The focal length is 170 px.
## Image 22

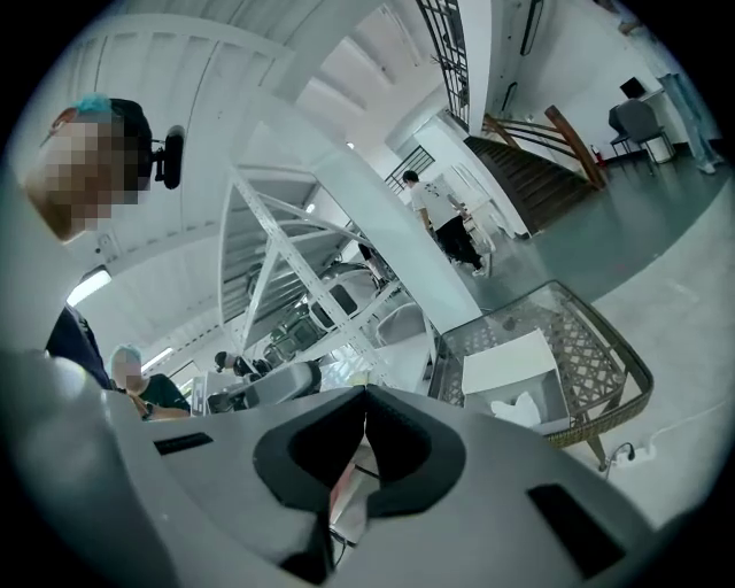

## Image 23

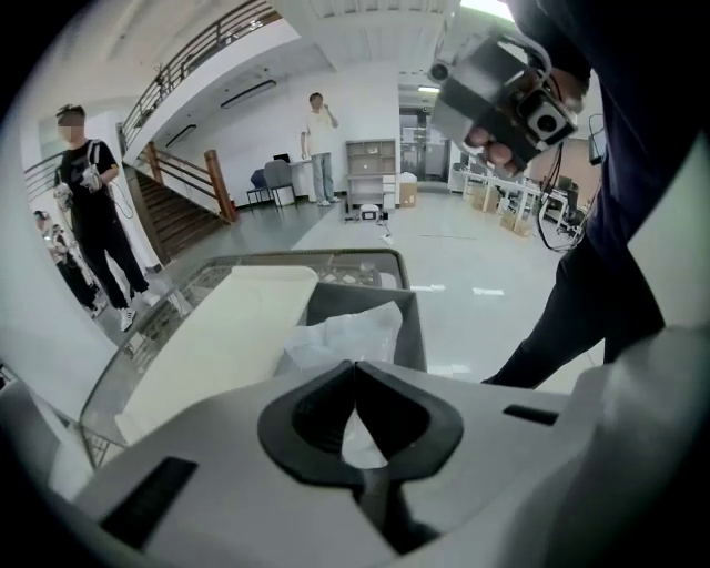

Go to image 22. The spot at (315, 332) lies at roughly 94cm from the camera.
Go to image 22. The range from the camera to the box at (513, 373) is 34cm.
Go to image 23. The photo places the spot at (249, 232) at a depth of 183cm.
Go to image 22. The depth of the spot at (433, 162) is 445cm.
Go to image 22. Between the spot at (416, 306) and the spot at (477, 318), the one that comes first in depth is the spot at (477, 318).
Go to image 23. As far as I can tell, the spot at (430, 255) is 179cm from the camera.
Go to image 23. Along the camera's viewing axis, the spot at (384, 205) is 285cm out.
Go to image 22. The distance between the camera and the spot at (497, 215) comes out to 219cm.
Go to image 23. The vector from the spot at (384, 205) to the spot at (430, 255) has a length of 155cm.
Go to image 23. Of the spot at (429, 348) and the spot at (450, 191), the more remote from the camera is the spot at (450, 191).
